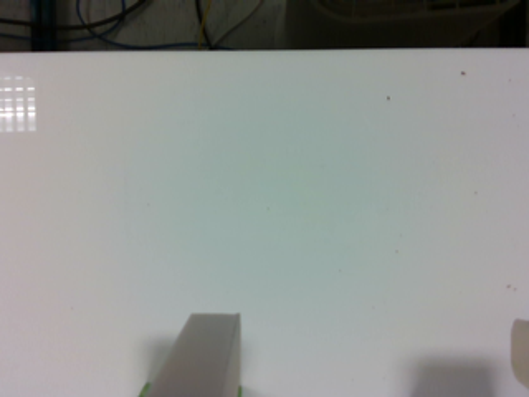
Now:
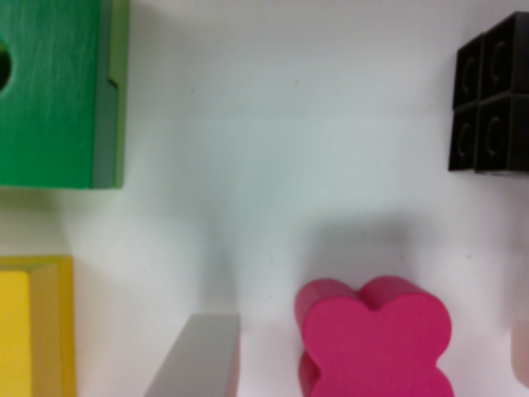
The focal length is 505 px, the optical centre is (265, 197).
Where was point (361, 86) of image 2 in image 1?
out of view
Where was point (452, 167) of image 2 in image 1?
out of view
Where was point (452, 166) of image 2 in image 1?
out of view
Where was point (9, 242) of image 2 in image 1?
out of view
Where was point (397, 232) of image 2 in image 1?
out of view
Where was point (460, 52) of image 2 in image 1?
out of view
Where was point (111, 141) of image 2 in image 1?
out of view
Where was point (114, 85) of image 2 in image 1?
out of view
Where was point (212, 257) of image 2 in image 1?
out of view
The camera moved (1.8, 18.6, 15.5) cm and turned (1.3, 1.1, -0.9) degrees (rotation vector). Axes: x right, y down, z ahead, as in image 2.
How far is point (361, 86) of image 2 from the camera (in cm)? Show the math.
In image 1: out of view, so can't triangulate
Depth: about 16.0 cm
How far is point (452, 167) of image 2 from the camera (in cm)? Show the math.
In image 1: out of view, so can't triangulate
Depth: about 15.9 cm
